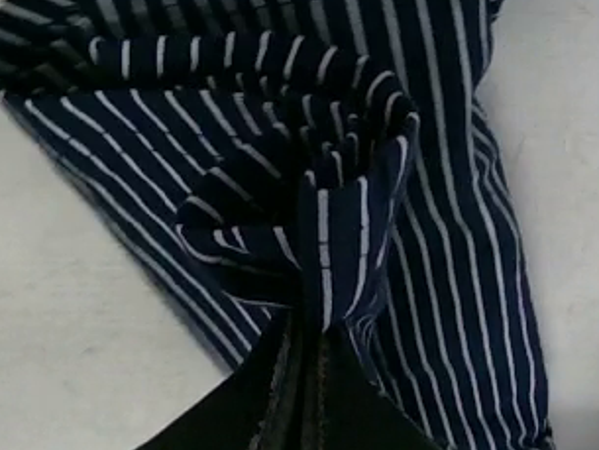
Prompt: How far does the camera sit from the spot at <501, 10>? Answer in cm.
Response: Measured from the camera, the spot at <501, 10> is 17.6 cm away.

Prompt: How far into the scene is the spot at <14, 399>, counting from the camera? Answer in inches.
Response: From the lens, the spot at <14, 399> is about 10.5 in away.

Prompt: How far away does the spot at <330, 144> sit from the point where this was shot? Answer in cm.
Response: In camera coordinates, the spot at <330, 144> has a depth of 16.5 cm.

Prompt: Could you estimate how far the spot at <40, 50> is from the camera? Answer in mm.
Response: From where the picture was taken, the spot at <40, 50> is about 172 mm away.

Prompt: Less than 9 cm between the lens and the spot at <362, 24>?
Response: No

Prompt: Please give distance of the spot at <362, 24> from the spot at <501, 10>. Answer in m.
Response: The distance from the spot at <362, 24> to the spot at <501, 10> is 0.033 m.

